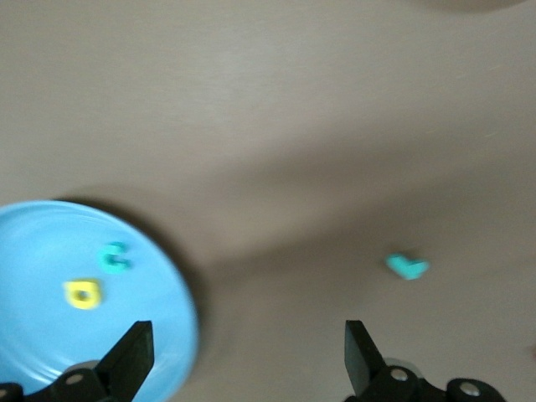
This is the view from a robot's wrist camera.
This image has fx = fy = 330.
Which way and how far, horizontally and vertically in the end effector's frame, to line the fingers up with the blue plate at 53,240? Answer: 16.2 centimeters to the left, then 2.5 centimeters up
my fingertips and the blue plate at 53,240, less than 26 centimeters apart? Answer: yes
